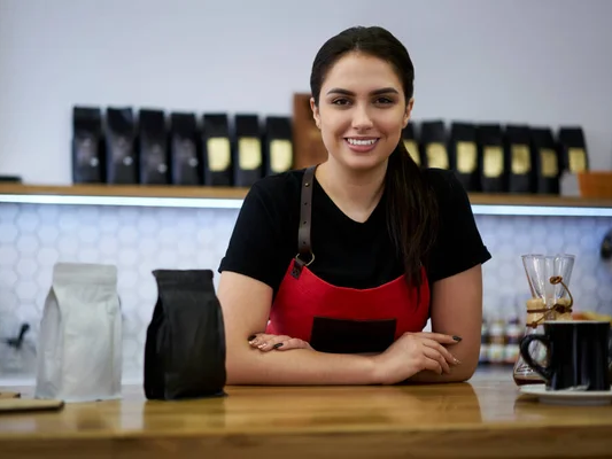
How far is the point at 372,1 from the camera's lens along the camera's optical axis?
3457 mm

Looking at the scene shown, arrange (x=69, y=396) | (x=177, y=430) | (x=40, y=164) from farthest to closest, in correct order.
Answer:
(x=40, y=164), (x=69, y=396), (x=177, y=430)

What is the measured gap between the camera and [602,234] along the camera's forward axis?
3.67 m

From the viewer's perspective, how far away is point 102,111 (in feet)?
10.5

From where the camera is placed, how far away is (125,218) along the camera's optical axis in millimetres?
3292

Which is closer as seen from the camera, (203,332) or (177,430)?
(177,430)

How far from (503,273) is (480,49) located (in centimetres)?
85

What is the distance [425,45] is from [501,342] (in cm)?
113

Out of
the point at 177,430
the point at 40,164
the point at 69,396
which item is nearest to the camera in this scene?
the point at 177,430

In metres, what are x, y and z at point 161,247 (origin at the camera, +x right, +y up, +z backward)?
(-0.51, -0.06, -3.32)

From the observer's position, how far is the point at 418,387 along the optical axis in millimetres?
1425

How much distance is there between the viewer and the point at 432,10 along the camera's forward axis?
11.5ft

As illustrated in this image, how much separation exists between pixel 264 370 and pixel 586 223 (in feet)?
7.95

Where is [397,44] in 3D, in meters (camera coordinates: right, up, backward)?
(0.18, 0.36, -1.81)

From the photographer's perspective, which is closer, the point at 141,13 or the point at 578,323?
the point at 578,323

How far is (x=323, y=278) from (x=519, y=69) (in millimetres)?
2102

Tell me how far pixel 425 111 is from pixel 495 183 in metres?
0.37

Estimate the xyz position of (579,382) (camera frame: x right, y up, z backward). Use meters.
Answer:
(0.32, -0.18, -1.11)

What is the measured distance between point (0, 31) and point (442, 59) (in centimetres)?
159

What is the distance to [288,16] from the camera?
3408 mm

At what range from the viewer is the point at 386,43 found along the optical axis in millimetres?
1783

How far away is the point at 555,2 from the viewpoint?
3.64m

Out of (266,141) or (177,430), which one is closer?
(177,430)
